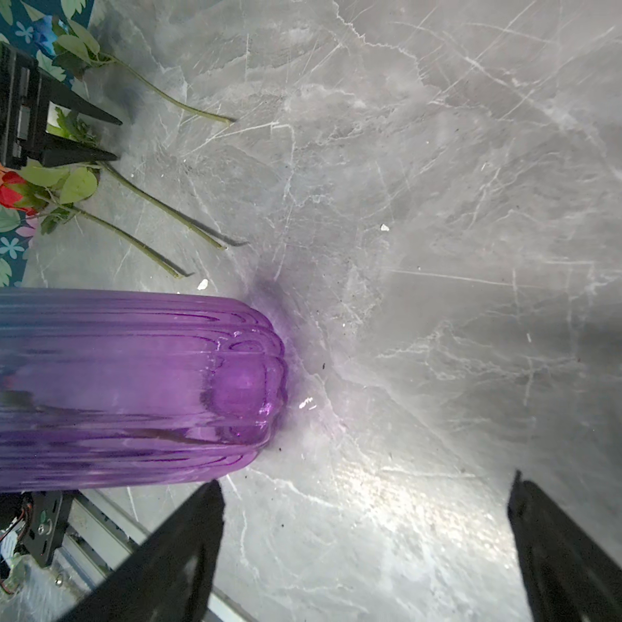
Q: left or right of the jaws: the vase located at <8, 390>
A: The answer is left.
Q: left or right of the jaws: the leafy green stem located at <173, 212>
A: The answer is left.
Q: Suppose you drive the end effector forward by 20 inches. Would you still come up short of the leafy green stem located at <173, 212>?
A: No
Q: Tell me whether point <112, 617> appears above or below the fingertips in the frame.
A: In the frame, point <112, 617> is below the fingertips.
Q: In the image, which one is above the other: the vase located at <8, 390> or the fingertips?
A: The vase located at <8, 390> appears above the fingertips in the image.
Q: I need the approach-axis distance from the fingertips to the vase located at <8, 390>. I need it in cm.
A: Looks like 5.1 centimeters.
